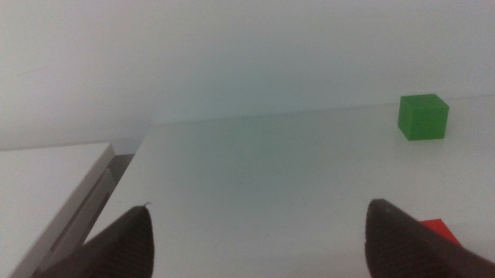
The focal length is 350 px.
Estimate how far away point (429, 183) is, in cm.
42.2
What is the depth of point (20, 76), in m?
0.615
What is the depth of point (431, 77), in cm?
61.6
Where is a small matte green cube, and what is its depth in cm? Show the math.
Position in the image: (423, 110)
Opposite edges: (423, 95), (423, 139)
Span in the image = 139 - 95 = 44 px
Physical span ≈ 6.7 cm
Distance from the camera = focal length × physical span / span in the image = 350 × 6.7 / 44 = 53.3 cm
